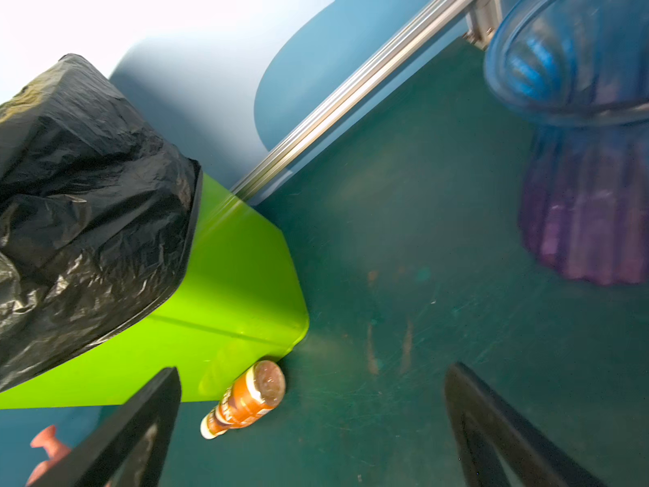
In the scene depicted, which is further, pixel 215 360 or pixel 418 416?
pixel 215 360

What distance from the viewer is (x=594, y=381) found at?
0.25m

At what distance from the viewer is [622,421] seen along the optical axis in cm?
23.2

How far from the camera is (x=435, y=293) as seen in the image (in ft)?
1.11

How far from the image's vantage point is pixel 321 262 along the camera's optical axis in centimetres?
45.7

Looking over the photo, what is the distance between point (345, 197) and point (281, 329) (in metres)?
0.23

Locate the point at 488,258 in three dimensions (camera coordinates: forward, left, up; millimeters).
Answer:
(319, -179, -14)

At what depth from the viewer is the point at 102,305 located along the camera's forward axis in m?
0.21

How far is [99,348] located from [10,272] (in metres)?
0.11

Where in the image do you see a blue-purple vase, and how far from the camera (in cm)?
(602, 190), 17.4 cm

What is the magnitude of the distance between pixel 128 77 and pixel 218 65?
0.448 ft

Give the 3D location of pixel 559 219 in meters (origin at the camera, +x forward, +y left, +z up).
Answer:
(0.211, -0.168, 0.017)

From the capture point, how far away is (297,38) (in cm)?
41.1

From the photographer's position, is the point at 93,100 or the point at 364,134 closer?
the point at 93,100

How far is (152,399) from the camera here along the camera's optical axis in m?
0.08

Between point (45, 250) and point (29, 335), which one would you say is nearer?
point (45, 250)

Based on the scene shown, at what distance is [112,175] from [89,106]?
0.205 feet

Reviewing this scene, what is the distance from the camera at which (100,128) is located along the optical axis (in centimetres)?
22.7
